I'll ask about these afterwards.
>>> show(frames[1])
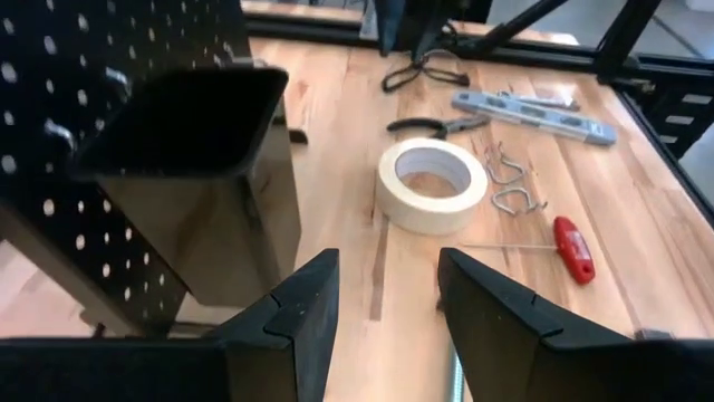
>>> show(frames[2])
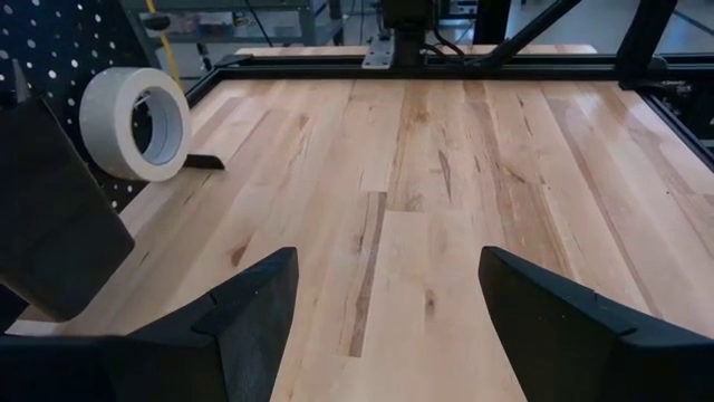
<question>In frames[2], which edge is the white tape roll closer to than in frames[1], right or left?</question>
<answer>Left</answer>
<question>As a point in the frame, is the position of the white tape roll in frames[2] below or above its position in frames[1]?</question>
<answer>Above</answer>
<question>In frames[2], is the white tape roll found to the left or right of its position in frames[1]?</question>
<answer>Left</answer>
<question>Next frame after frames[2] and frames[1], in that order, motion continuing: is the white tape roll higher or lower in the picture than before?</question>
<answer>Lower</answer>
